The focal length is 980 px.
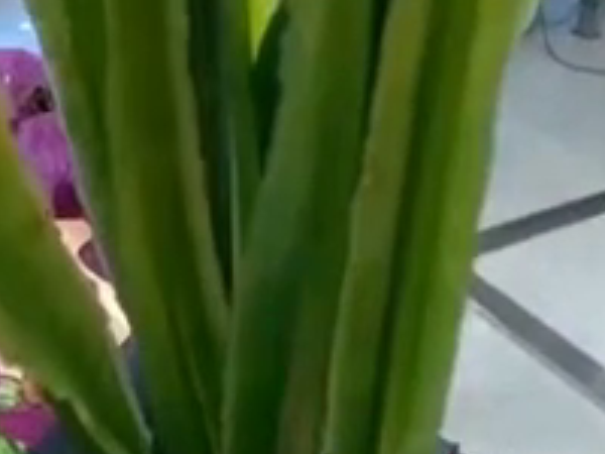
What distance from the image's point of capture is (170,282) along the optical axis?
0.251 ft

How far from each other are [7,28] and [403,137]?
3.060 m

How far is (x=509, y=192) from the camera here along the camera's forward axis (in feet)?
8.082

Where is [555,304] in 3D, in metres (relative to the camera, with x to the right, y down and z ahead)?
(0.497, 0.154, 2.098)

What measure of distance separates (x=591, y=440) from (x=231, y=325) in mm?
1802

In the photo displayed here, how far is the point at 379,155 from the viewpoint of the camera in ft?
0.234

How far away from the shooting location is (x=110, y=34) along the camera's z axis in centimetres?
7.4

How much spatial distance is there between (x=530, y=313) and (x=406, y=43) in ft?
6.709

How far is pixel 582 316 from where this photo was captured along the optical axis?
206.8 cm

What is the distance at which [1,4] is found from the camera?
3.075 m

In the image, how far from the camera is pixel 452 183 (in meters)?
0.073

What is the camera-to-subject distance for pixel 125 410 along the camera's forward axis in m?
0.076

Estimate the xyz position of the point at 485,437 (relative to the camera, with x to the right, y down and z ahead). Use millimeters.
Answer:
(301, 357, 1750)

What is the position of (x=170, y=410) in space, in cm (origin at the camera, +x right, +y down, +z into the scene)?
(-1.1, 1.5, 7.8)

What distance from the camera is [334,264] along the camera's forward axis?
2.90 inches
